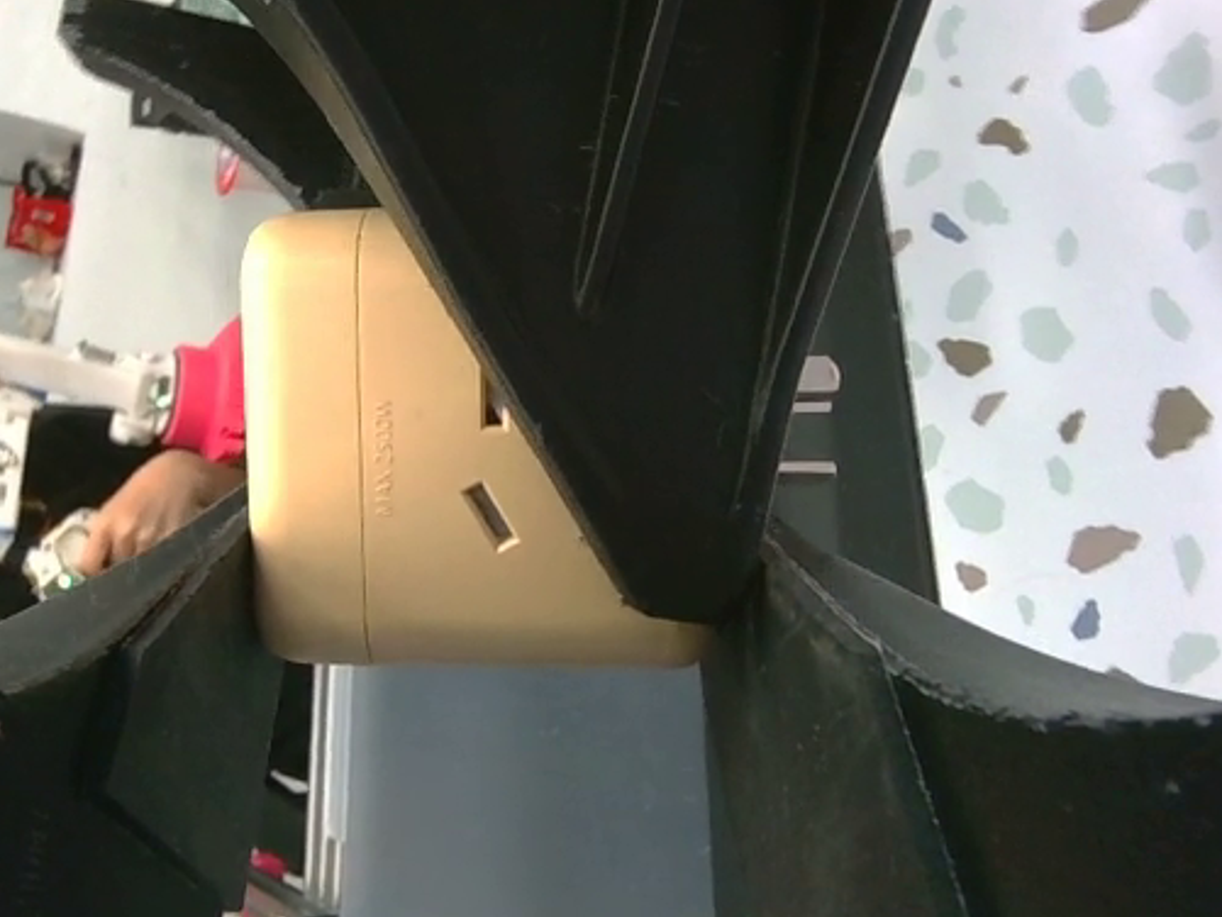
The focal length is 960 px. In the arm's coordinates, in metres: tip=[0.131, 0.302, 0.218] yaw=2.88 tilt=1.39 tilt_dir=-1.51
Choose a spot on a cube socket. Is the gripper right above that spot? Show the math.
Cube socket: at (371, 484)
Where the gripper would land: (1196, 571)
Error right in the picture: about 0.026 m (measured parallel to the ground, though from here the point appears left of the landing spot)
Error up in the picture: about -0.008 m (measured parallel to the ground, though from here the point appears above the landing spot)
Picture right, in the arm's axes = (cos(yaw), sin(yaw)) = (cos(2.88), sin(2.88)) = (-0.966, 0.259)
Picture up, in the arm's axes = (-sin(yaw), cos(yaw)) = (-0.259, -0.966)
Move = error right * picture right + error up * picture up = 0.026 * (-0.966, 0.259) + (-0.008) * (-0.259, -0.966) = (-0.023, 0.014) m
New position = tip + move = (0.131, 0.302) + (-0.023, 0.014) = (0.108, 0.316) m
Distance to move = sqrt((-0.023)^2 + 0.014^2) = 0.027 m
Lined up (within 0.02 m)? 0.027 >= 0.02, so no
